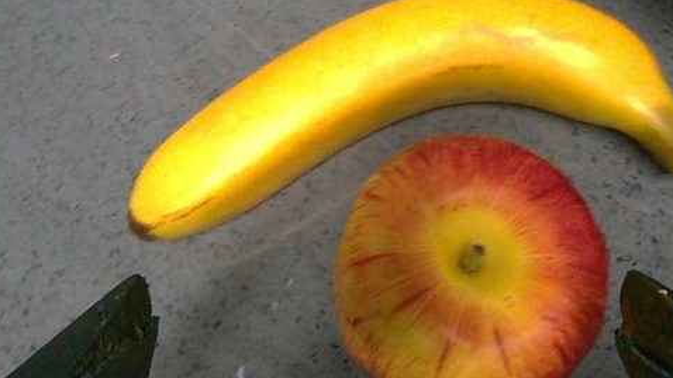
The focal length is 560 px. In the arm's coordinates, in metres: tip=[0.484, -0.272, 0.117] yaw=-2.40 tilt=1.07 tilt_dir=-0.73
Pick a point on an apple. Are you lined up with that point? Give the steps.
Apple: pixel (470, 274)
Spot straight below the gripper: (380, 318)
Error right in the picture ~ 0.020 m
Error up in the picture ~ 0.009 m
Picture right, in the arm's axes = (cos(yaw), sin(yaw)) = (cos(-2.40), sin(-2.40)) = (-0.737, -0.675)
Picture up, in the arm's axes = (-sin(yaw), cos(yaw)) = (0.675, -0.737)
Move = error right * picture right + error up * picture up = 0.020 * (-0.737, -0.675) + 0.009 * (0.675, -0.737) = (-0.009, -0.020) m
Goal = tip + move = (0.484, -0.272) + (-0.009, -0.020) = (0.475, -0.292) m
Distance to move = sqrt((-0.009)**2 + (-0.020)**2) = 0.022 m
Lined up (within 0.02 m)? 0.022 >= 0.02, so no
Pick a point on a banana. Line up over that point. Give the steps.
Banana: pixel (409, 92)
Spot straight below the gripper: (380, 318)
Error right in the picture ~ 0.011 m
Error up in the picture ~ 0.085 m
Picture right, in the arm's axes = (cos(yaw), sin(yaw)) = (cos(-2.40), sin(-2.40)) = (-0.737, -0.675)
Picture up, in the arm's axes = (-sin(yaw), cos(yaw)) = (0.675, -0.737)
Move = error right * picture right + error up * picture up = 0.011 * (-0.737, -0.675) + 0.085 * (0.675, -0.737) = (0.049, -0.070) m
Goal = tip + move = (0.484, -0.272) + (0.049, -0.070) = (0.533, -0.342) m
Distance to move = sqrt(0.049**2 + (-0.070)**2) = 0.085 m
Lined up already (within 0.02 m)? 0.085 >= 0.02, so no
